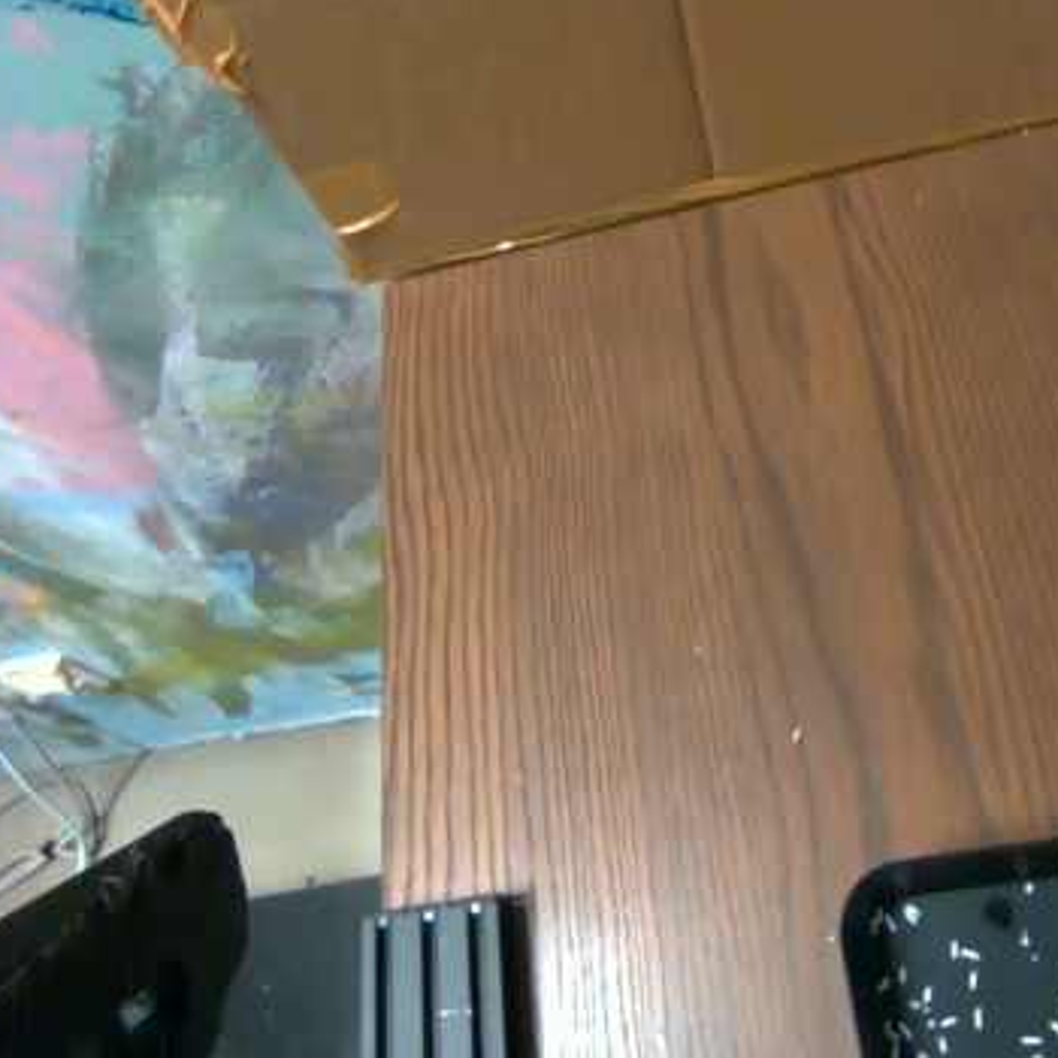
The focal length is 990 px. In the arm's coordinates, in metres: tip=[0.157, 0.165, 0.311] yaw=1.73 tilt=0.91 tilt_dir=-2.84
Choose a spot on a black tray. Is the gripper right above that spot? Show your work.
Black tray: pixel (1008, 1002)
Spot straight below the gripper: (786, 954)
Error right in the image ≈ 0.081 m
Error up in the image ≈ -0.016 m
Image right, in the arm's axes = (cos(yaw), sin(yaw)) = (cos(1.73), sin(1.73)) = (-0.159, 0.987)
Image up, in the arm's axes = (-sin(yaw), cos(yaw)) = (-0.987, -0.159)
Move = error right · image right + error up · image up = 0.081 · (-0.159, 0.987) + (-0.016) · (-0.987, -0.159) = (0.003, 0.082) m
Target = tip + move = (0.157, 0.165) + (0.003, 0.082) = (0.160, 0.247) m
Length of the move = √(0.003² + 0.082²) = 0.082 m
Lined up (within 0.02 m)? 0.082 ≥ 0.02, so no
